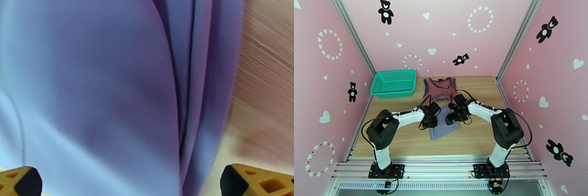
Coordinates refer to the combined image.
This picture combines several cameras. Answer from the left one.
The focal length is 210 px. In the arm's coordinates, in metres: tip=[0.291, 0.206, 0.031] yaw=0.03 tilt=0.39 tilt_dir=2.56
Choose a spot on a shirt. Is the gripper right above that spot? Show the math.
Shirt: pixel (224, 43)
Where the gripper would land: (144, 156)
Gap right in the picture ≈ 0.035 m
Gap up in the picture ≈ 0.062 m
Picture right, in the arm's axes = (cos(yaw), sin(yaw)) = (cos(0.03), sin(0.03)) = (1.000, 0.030)
Picture up, in the arm's axes = (-sin(yaw), cos(yaw)) = (-0.030, 1.000)
Move = gap right × picture right + gap up × picture up = 0.035 × (1.000, 0.030) + 0.062 × (-0.030, 1.000) = (0.033, 0.063) m
New position = tip + move = (0.291, 0.206) + (0.033, 0.063) = (0.324, 0.269) m
Distance to move = √(0.033² + 0.063²) = 0.071 m
Lined up (within 0.02 m)? 0.071 ≥ 0.02, so no
